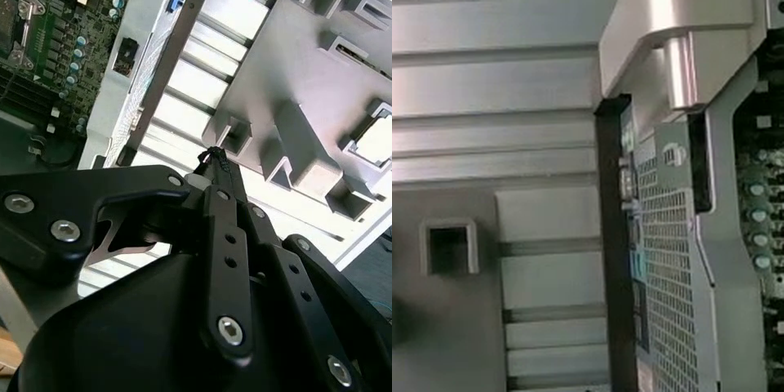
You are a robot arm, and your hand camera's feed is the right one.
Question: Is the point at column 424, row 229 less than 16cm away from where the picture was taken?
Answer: Nope

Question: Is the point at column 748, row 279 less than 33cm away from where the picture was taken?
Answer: Yep

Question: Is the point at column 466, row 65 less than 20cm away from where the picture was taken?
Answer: Nope

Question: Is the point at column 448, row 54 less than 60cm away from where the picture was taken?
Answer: Yep

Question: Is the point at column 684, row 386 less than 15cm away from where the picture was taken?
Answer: Nope

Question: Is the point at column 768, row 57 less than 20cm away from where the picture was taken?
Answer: Nope

